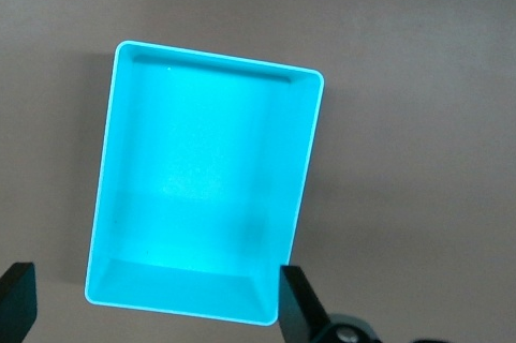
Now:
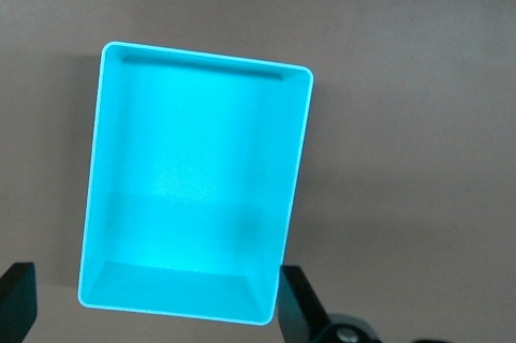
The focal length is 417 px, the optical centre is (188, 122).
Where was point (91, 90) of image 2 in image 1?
[102, 88]
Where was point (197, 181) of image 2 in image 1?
[205, 181]
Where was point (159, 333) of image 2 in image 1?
[162, 332]
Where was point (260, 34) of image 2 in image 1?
[270, 37]
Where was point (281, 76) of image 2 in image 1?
[290, 79]
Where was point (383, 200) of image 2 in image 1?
[388, 205]
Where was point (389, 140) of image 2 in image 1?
[396, 146]
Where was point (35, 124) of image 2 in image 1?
[45, 121]
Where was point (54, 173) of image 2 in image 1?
[62, 170]
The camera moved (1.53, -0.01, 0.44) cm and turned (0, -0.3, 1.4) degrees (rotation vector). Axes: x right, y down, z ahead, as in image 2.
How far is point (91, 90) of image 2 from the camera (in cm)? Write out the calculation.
In image 1: (102, 88)
Lens distortion: small
Corrected for the turn = (102, 88) rotated by (0, 0.3, -1.4) degrees = (103, 90)
Shift in x = 103 − 91 = 12 px
Pixels from centre = 103 − 188 = -85 px
Depth = (focal length × move right − pixels from centre × move ahead) ÷ shift = (417 × 1.53 − (-85) × 0.44) ÷ 12 = (638.01 − (-37.4)) ÷ 12 = 675.41 ÷ 12 = 56.3 cm
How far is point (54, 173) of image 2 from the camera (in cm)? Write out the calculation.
In image 1: (62, 170)
Lens distortion: small
Corrected for the turn = (62, 170) rotated by (0, 0.3, -1.4) degrees = (66, 173)
Shift in x = 66 − 54 = 12 px
Pixels from centre = 66 − 188 = -122 px
Depth = (focal length × move right − pixels from centre × move ahead) ÷ shift = (417 × 1.53 − (-122) × 0.44) ÷ 12 = (638.01 − (-53.68)) ÷ 12 = 691.69 ÷ 12 = 57.6 cm
